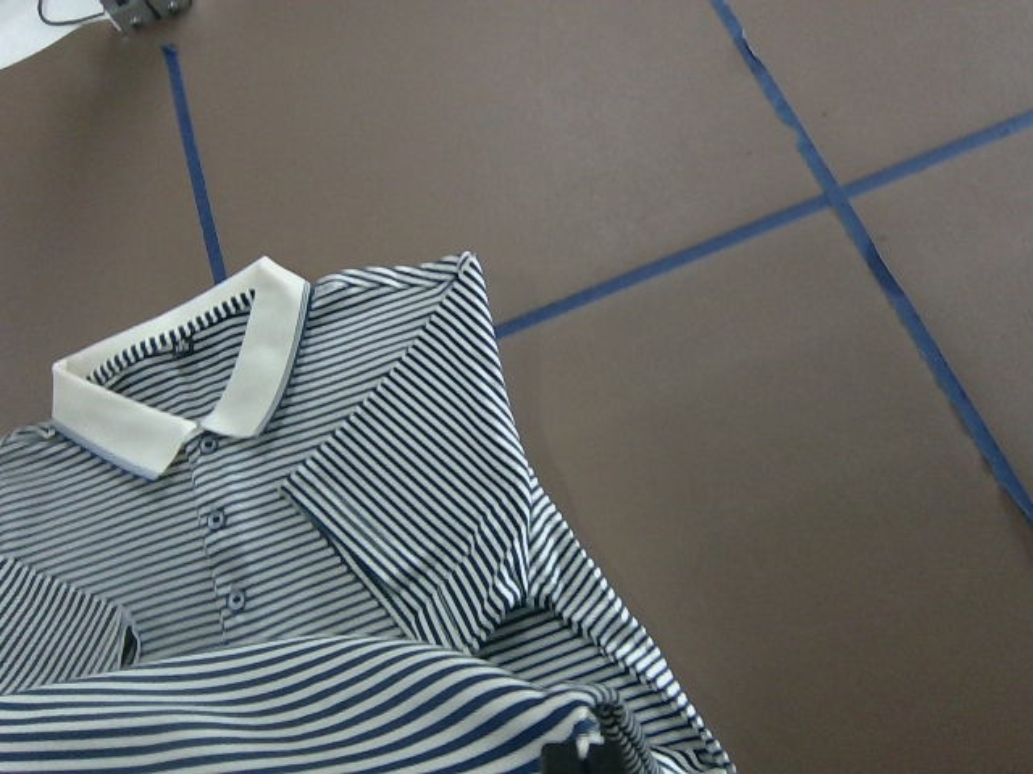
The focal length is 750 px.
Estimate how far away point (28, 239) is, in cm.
56.6
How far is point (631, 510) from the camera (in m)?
0.42
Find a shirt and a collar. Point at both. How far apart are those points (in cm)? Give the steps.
Shirt: at (284, 460), depth ≈ 43.2 cm
Collar: at (138, 436), depth ≈ 45.5 cm
Gap in the image plane ≈ 9.7 cm
Depth gap = 45.5 - 43.2 = 2.3 cm
Distance = √(gap in the image plane² + depth gap²) = √(9.7² + 2.3²) = 10.0 cm
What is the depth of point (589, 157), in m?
0.51
